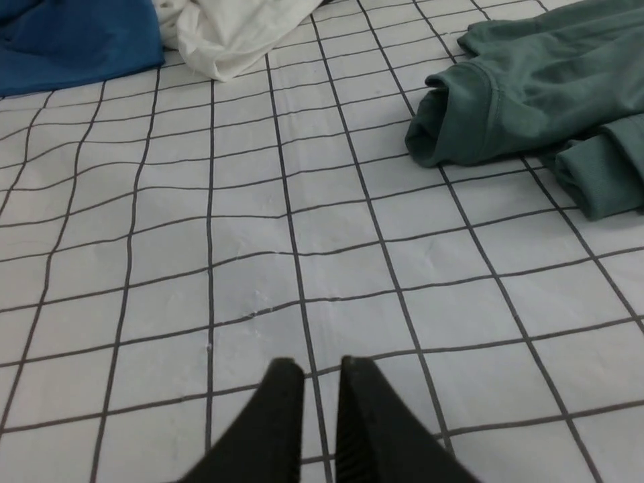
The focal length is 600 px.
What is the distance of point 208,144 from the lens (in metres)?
0.428

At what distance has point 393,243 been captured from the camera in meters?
0.325

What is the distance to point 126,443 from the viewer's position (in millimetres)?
252

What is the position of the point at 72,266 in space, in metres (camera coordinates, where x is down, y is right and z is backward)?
(0.014, -0.143, -0.344)

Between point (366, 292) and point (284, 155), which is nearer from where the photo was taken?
point (366, 292)

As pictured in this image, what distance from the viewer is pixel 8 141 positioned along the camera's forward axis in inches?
18.47

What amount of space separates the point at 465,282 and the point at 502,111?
4.19 inches

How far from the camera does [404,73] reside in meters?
0.470

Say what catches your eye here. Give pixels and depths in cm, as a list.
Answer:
- bench [252, 268]: 32.1 cm

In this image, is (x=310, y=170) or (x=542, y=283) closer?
(x=542, y=283)

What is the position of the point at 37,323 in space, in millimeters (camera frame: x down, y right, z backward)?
(43, -148, -313)

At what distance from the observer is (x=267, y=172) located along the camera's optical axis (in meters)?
0.392

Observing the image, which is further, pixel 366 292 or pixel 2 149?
pixel 2 149

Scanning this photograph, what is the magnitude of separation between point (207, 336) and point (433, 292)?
0.365ft

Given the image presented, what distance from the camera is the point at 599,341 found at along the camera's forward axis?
10.29 inches

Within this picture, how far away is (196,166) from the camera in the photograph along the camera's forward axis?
41.0cm

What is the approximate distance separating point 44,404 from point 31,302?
0.243 ft

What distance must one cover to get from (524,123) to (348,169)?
0.106 metres
